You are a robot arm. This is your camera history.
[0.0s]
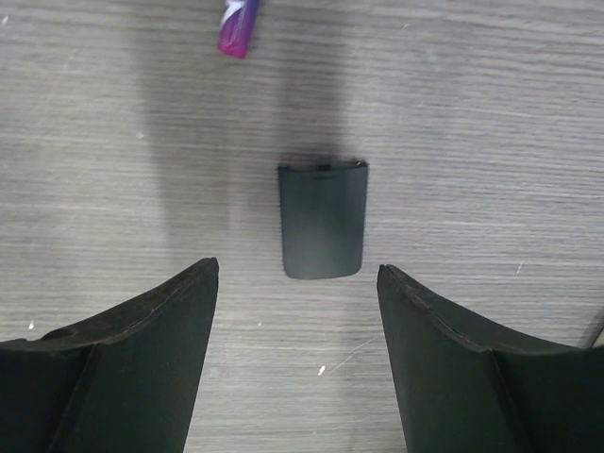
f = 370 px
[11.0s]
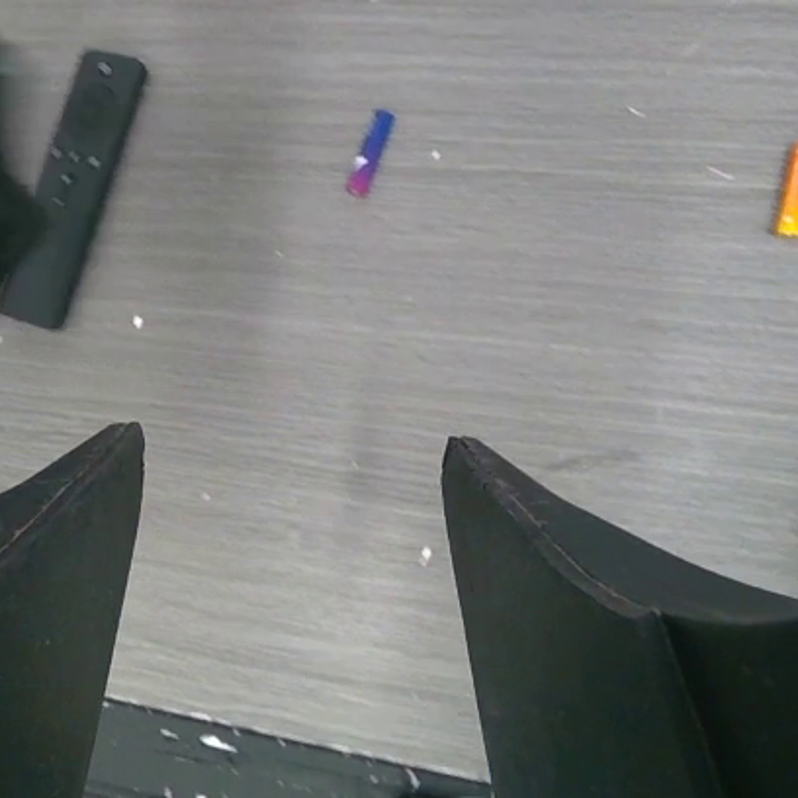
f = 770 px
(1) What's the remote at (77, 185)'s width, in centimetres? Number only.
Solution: 4
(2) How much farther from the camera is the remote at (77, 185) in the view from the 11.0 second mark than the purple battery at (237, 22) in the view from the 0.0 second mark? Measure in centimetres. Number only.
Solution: 28
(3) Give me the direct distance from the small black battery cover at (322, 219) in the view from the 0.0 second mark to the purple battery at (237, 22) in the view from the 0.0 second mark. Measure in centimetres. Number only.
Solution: 8
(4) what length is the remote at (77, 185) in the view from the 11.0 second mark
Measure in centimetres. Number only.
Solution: 15
